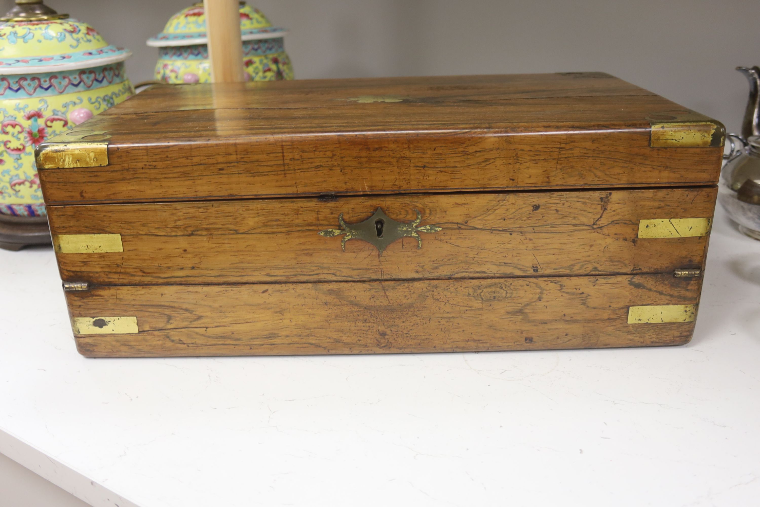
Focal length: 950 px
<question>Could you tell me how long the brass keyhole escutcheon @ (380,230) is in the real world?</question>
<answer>~8.2 centimeters</answer>
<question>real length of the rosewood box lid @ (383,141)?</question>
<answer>~45.4 centimeters</answer>
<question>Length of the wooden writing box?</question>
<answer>~44.9 centimeters</answer>
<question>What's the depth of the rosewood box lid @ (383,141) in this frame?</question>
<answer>~62.0 centimeters</answer>
